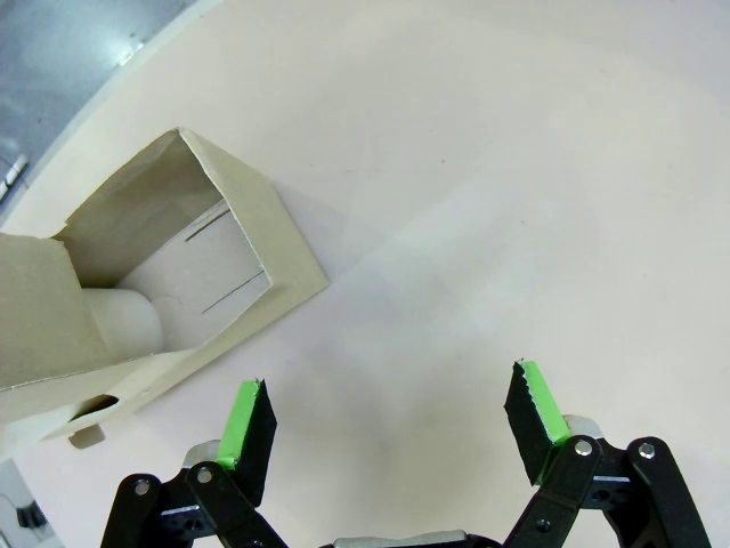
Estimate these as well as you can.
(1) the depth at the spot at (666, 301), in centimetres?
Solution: 21.1 cm
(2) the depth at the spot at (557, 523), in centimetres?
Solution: 6.5 cm
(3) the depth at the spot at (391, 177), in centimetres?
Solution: 24.0 cm
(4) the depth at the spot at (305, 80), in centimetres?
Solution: 25.2 cm
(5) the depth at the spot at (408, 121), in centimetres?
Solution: 24.1 cm
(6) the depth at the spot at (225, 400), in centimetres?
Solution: 24.7 cm
